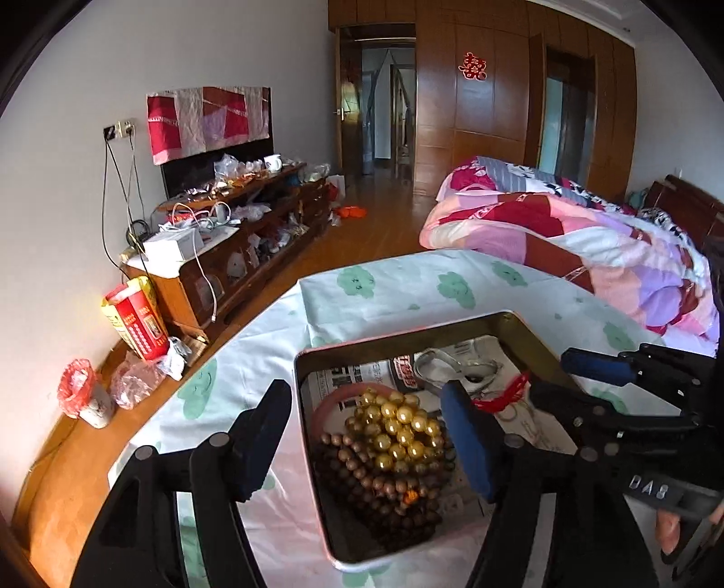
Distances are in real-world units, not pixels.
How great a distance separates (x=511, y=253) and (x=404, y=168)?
12.812 feet

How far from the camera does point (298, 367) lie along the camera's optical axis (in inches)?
7.58

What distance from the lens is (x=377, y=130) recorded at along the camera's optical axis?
4.02m

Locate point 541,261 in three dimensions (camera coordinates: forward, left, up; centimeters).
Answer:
(49.6, -37.3, 10.7)

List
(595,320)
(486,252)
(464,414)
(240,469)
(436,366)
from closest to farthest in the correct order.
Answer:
(240,469) → (464,414) → (436,366) → (595,320) → (486,252)

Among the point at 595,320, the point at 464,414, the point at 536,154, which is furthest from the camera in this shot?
the point at 536,154

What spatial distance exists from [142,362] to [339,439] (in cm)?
115.5

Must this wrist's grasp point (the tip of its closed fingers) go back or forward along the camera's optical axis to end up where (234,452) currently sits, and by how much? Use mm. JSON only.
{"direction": "back", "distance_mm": 63}

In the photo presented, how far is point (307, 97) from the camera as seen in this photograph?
1909 mm

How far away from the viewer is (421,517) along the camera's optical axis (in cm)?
11.6

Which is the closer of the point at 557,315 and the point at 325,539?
the point at 325,539

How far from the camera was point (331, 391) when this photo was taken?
0.695ft

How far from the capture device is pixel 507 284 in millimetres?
331

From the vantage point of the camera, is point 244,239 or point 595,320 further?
point 244,239

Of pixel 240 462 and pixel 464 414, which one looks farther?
pixel 464 414

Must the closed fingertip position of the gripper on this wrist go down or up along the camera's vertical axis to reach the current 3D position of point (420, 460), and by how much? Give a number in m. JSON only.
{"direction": "down", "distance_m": 0.056}

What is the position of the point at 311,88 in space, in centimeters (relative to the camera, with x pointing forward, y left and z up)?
(191.4, 48.6, 205.0)

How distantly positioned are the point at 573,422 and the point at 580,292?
0.31 metres

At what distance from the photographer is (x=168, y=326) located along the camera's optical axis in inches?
41.52

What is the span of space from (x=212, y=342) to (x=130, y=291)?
0.43 m

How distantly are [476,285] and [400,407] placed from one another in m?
0.22

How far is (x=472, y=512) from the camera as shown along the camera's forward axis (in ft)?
0.44

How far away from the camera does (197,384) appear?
20.7cm

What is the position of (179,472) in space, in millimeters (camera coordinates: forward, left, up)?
(59, 55, -48)

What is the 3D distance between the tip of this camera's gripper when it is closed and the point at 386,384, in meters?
0.10

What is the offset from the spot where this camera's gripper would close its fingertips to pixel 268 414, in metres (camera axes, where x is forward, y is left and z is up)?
(-0.043, 0.033, -0.001)

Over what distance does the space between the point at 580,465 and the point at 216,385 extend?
24.4 centimetres
